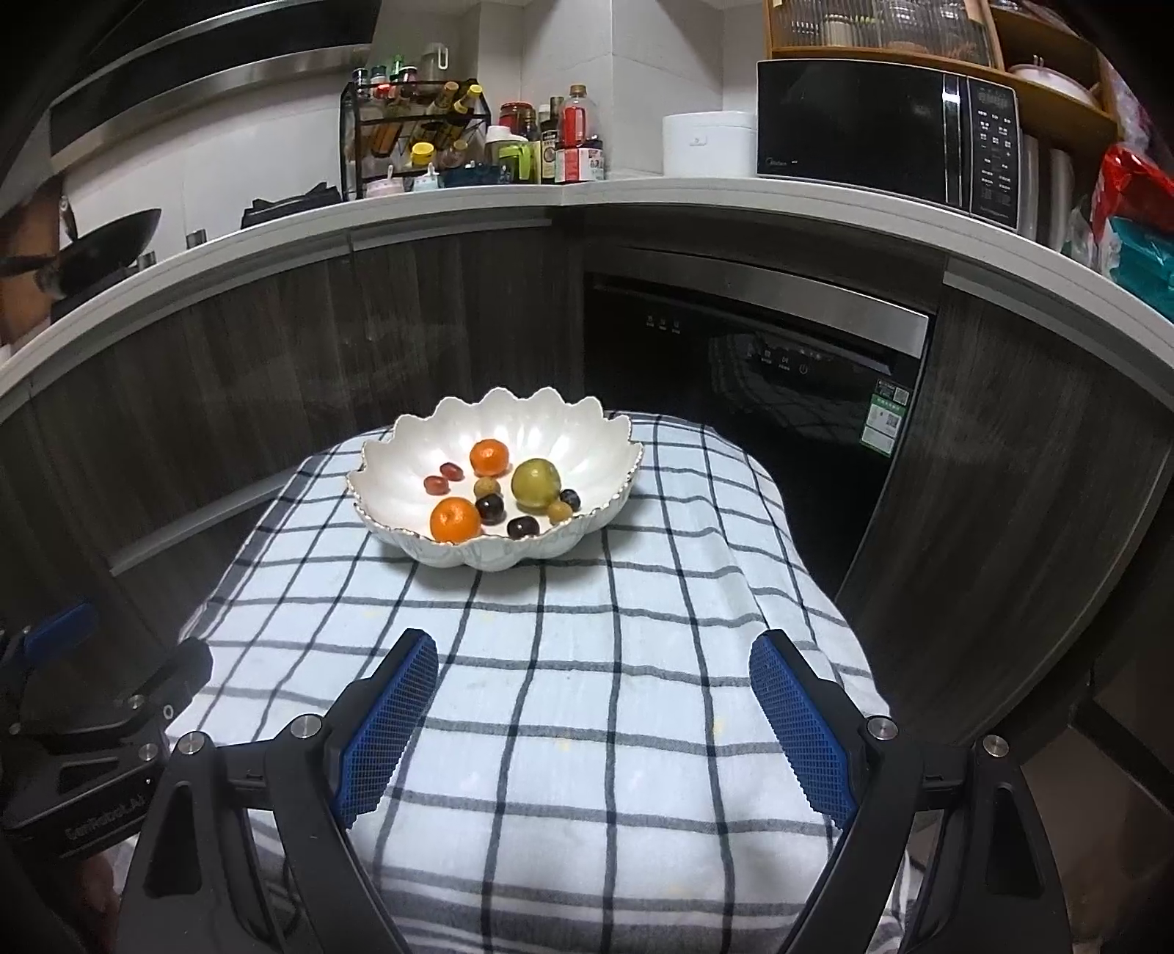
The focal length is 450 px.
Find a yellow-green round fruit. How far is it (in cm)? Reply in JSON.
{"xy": [536, 485], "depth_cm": 41.6}
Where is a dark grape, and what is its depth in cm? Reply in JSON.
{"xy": [491, 508], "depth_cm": 41.4}
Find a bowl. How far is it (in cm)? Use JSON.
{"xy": [593, 448], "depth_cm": 48.9}
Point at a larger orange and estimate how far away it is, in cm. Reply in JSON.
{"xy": [454, 521], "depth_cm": 37.3}
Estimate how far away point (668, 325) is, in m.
0.649
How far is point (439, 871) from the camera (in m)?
0.173
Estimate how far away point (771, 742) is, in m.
0.230
